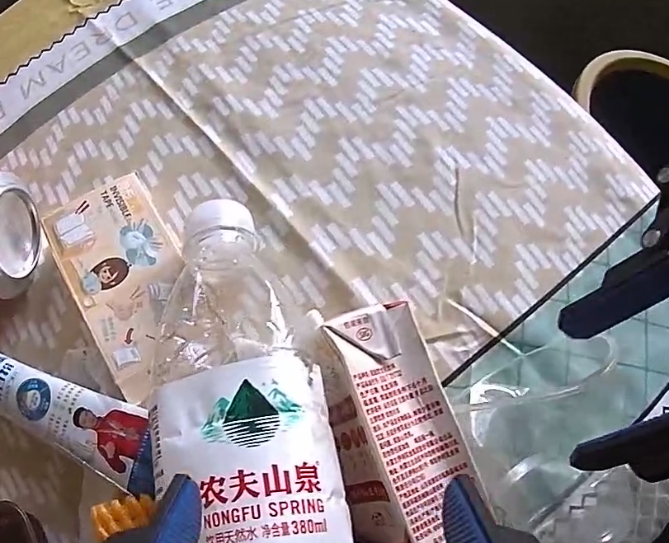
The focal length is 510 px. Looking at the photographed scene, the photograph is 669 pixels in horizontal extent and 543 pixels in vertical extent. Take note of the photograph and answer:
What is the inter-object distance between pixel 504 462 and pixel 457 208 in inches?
5.17

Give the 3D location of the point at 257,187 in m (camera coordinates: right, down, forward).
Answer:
(-0.040, -0.045, 0.264)

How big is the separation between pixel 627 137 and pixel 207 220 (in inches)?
16.38

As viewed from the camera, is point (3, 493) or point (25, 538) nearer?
point (25, 538)

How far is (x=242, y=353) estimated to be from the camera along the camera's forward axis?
166 millimetres

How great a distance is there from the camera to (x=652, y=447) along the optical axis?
115 mm

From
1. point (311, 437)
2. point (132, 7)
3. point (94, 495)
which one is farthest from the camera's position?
point (132, 7)

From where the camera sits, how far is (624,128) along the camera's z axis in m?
0.421

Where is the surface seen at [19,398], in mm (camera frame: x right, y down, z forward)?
(-144, 52, 195)

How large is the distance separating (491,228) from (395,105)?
91 millimetres

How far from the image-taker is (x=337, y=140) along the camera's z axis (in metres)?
0.276

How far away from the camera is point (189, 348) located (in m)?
0.172

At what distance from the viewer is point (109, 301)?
22.1 centimetres

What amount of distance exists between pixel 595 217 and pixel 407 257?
11.8 cm

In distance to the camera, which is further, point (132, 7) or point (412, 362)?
point (132, 7)

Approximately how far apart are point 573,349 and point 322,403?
0.479ft

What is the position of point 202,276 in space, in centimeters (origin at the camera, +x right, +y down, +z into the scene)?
(-5.1, 0.1, 19.2)

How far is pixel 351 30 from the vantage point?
0.307 m

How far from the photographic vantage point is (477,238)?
0.258 m

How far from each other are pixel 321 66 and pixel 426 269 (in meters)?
0.143

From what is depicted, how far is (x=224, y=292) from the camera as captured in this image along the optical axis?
0.185m

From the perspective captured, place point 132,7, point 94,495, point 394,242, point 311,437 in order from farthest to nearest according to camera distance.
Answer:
point 132,7 > point 394,242 > point 94,495 > point 311,437

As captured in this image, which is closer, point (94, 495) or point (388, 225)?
point (94, 495)
